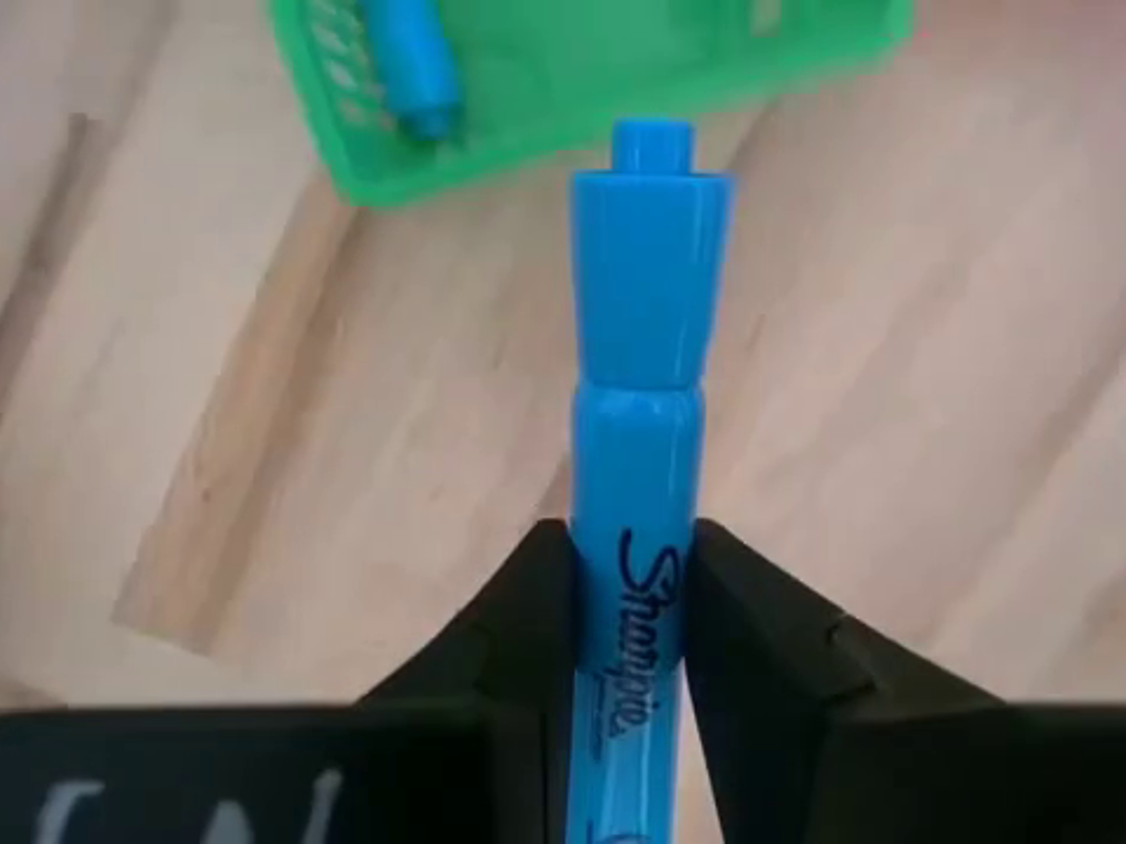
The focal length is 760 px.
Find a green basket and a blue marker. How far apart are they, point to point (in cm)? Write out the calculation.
Green basket: pixel (568, 62), depth ≈ 18.7 cm
Blue marker: pixel (646, 207), depth ≈ 7.8 cm
Offset across the image ≈ 6.8 cm
Depth offset = 18.7 − 7.8 = 10.9 cm
Straight-line distance = √(offset across the image² + depth offset²) = √(6.8² + 10.9²) = 12.8 cm
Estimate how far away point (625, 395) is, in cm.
8.6
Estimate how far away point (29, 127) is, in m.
0.180
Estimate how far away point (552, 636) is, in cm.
7.1
